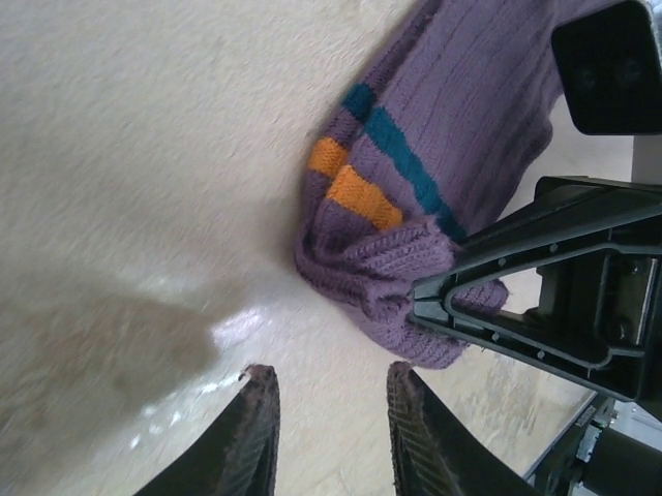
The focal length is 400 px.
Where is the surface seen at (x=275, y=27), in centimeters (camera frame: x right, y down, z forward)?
(-1.2, -5.2, 9.5)

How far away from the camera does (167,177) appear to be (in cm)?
8.5

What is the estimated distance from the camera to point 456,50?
136mm

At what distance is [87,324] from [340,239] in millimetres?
64

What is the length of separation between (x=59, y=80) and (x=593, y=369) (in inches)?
6.47

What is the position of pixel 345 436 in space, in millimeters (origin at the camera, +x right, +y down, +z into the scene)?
(7, 70, 147)

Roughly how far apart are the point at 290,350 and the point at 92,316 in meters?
0.056

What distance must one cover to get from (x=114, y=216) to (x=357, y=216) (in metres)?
0.062

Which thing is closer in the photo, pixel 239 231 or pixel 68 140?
pixel 68 140

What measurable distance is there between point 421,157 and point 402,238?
3.6cm

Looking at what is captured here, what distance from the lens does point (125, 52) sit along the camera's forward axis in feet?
0.247

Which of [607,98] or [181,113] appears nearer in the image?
[181,113]

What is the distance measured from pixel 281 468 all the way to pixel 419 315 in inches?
2.59

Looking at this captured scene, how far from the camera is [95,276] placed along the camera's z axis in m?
0.080

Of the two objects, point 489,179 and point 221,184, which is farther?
point 489,179

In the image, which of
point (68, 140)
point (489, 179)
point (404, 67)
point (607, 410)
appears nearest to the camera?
point (68, 140)

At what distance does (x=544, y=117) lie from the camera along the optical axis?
6.98 inches

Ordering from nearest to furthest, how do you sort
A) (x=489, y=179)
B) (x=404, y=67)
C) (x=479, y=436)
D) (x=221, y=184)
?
1. (x=221, y=184)
2. (x=404, y=67)
3. (x=489, y=179)
4. (x=479, y=436)

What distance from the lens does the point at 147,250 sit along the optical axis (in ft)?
0.282

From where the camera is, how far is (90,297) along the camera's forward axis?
8.0 cm

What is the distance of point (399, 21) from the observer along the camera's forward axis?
0.121 metres

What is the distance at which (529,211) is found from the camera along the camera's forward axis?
13.9cm

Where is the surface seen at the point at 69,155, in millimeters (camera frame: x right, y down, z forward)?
(-47, -16, 73)
